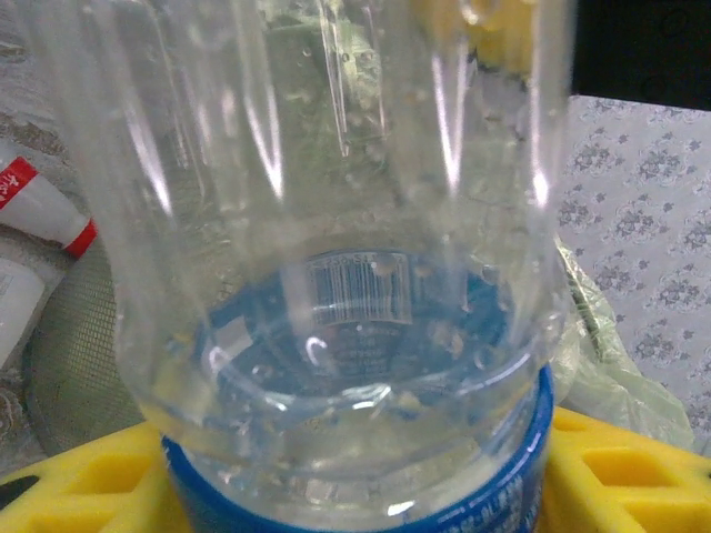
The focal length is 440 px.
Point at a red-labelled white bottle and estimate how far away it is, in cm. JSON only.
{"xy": [33, 205], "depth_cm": 29.3}
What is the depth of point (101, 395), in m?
0.244
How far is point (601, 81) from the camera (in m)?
0.129
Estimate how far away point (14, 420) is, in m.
0.254
